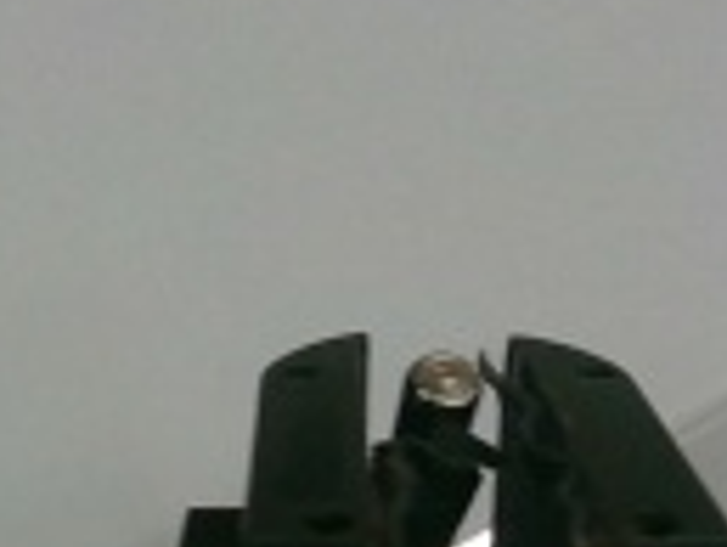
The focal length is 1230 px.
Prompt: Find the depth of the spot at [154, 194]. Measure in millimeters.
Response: 208 mm

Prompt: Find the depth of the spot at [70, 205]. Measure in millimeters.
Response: 203 mm

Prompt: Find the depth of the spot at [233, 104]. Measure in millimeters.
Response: 228 mm

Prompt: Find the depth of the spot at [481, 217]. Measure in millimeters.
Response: 216 mm

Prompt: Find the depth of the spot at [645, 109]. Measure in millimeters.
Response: 246 mm

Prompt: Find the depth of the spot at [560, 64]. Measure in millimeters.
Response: 252 mm

